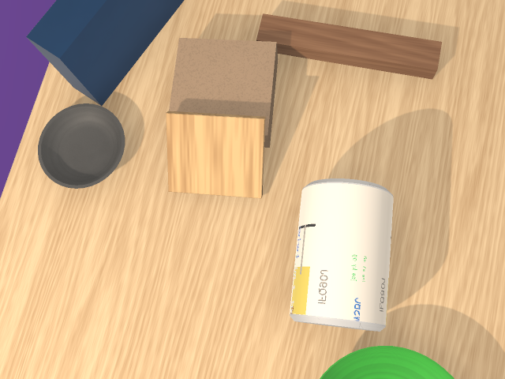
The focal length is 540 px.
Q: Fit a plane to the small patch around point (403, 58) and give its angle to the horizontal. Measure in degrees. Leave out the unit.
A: 0
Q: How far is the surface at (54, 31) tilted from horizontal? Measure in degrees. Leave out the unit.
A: 0
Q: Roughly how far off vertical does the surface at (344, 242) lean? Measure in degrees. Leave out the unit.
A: 87
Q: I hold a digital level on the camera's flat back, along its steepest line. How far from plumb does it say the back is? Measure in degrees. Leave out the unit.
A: 75
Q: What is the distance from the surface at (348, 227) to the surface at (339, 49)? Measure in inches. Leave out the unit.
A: 7
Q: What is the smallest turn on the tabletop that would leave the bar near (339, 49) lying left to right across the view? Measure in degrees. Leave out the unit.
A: 13
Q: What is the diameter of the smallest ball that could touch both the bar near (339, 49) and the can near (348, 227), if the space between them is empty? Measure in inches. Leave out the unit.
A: 5
